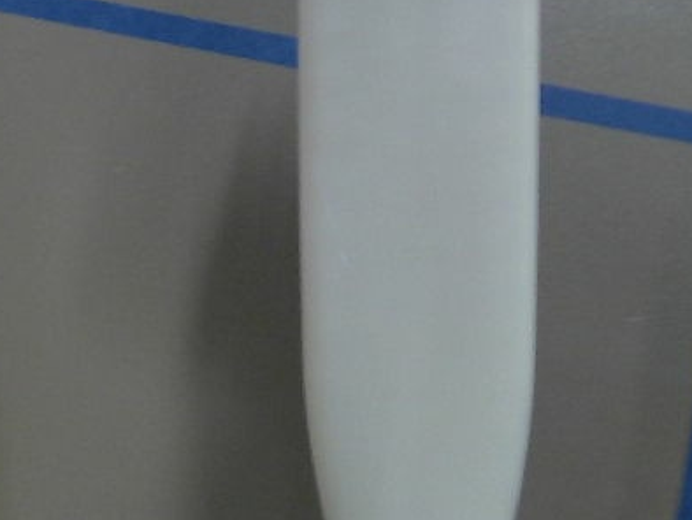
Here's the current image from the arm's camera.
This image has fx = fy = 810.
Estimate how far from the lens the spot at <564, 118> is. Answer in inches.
Approx. 10.0 inches
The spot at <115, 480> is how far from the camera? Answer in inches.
Approx. 10.2 inches
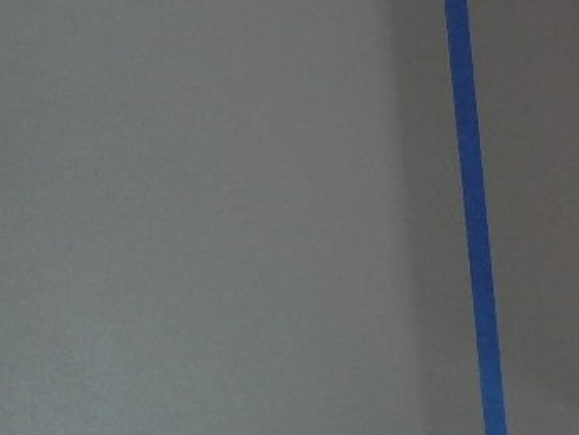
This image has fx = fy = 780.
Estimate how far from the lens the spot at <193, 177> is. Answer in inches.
Approx. 14.2 inches
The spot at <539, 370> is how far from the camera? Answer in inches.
Approx. 14.1 inches
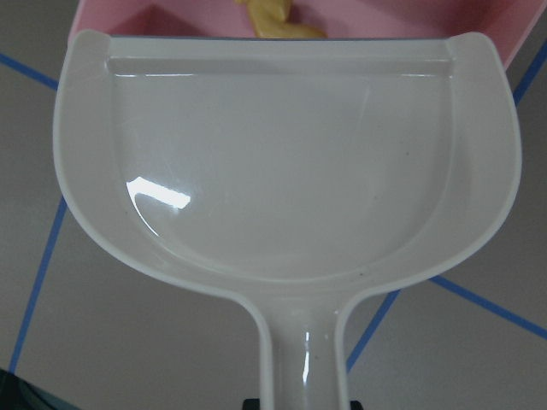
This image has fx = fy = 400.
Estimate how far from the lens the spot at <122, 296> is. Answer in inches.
Approx. 19.8 inches
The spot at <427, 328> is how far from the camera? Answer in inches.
Approx. 18.0 inches
